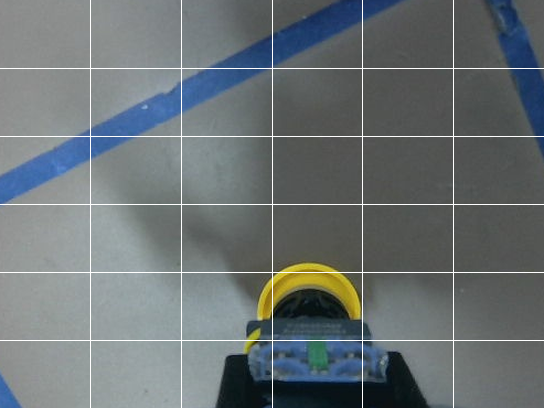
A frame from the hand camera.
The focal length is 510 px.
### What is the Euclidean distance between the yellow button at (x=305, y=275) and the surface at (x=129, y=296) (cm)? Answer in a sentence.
They're about 7.2 cm apart.

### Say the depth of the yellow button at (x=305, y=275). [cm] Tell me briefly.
19.5 cm.

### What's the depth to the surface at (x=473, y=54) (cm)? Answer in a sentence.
The camera is 18.5 cm from the surface at (x=473, y=54).

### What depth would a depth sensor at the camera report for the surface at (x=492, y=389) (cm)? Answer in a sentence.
It's 21.1 cm away.

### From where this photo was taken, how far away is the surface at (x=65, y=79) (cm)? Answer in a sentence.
That's 19.2 cm.

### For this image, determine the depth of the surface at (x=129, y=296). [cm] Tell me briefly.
20.8 cm.

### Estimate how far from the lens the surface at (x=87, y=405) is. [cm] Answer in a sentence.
It's 21.8 cm away.

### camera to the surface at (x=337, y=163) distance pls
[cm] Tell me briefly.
About 19.4 cm.

